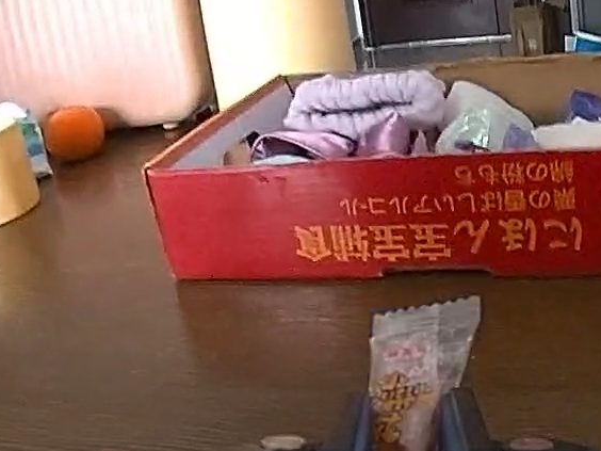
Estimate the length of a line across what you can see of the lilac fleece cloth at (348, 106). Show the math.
Real size ≈ 10.8 cm
Edges: (289, 110), (444, 100)
Apparent size = sqrt((444 - 289)^2 + (110 - 100)^2) = 155 px
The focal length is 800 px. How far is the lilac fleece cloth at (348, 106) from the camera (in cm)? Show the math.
Distance = focal length * real size / apparent size = 800 * 10.8 / 155 = 55.7 cm
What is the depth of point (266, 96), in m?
0.599
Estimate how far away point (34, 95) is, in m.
0.811
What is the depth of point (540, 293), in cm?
39.8
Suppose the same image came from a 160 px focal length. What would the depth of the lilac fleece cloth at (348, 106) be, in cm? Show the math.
Distance = focal length * real size / apparent size = 160 * 10.8 / 155 = 11.1 cm
